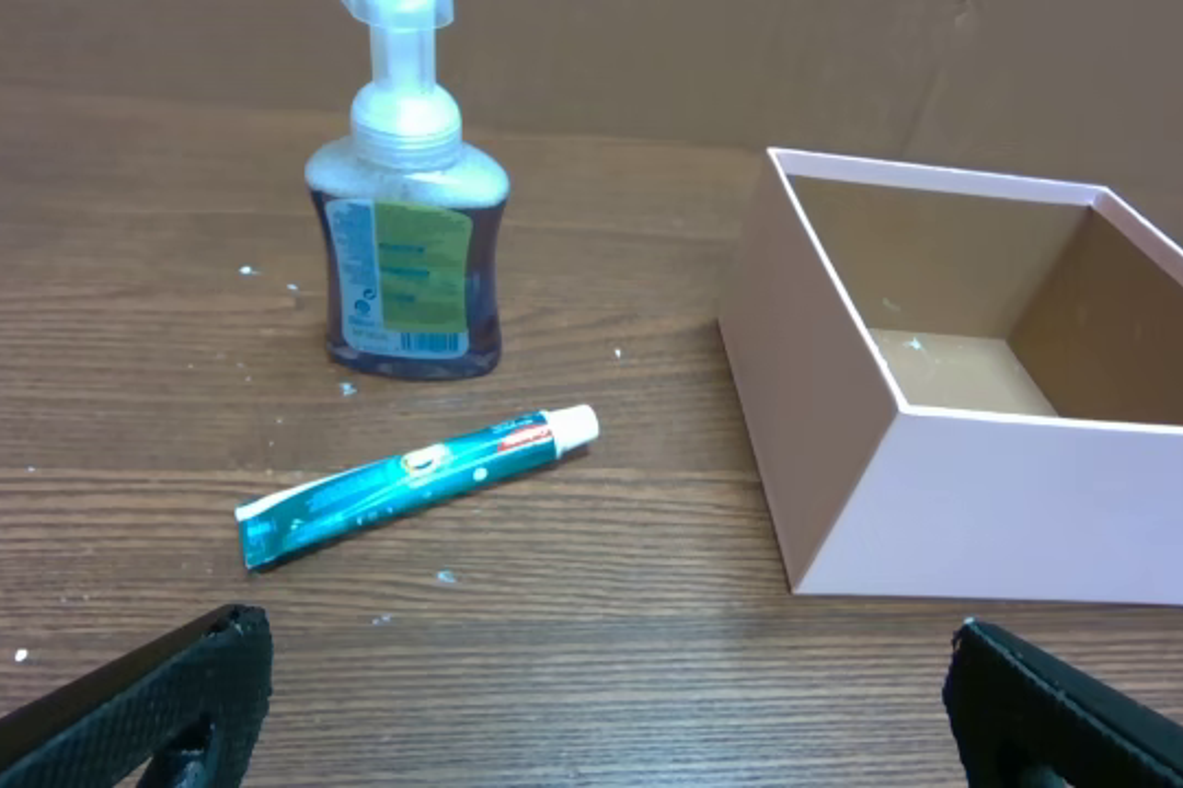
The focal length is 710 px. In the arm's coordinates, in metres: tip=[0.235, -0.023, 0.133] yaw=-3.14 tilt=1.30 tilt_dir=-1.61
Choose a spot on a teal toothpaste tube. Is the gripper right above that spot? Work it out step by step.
Teal toothpaste tube: at (417, 487)
Where the gripper would land: below the picture
Error right in the picture: about -0.054 m
Error up in the picture: about 0.135 m
Picture right, in the arm's axes = (cos(yaw), sin(yaw)) = (cos(-3.14), sin(-3.14)) = (-1.000, -0.002)
Picture up, in the arm's axes = (-sin(yaw), cos(yaw)) = (0.002, -1.000)
Move = error right * picture right + error up * picture up = -0.054 * (-1.000, -0.002) + 0.135 * (0.002, -1.000) = (0.054, -0.135) m
Target = tip + move = (0.235, -0.023) + (0.054, -0.135) = (0.289, -0.158) m
Distance to move = sqrt(0.054^2 + (-0.135)^2) = 0.145 m
Lined up (within 0.02 m)? 0.145 >= 0.02, so no
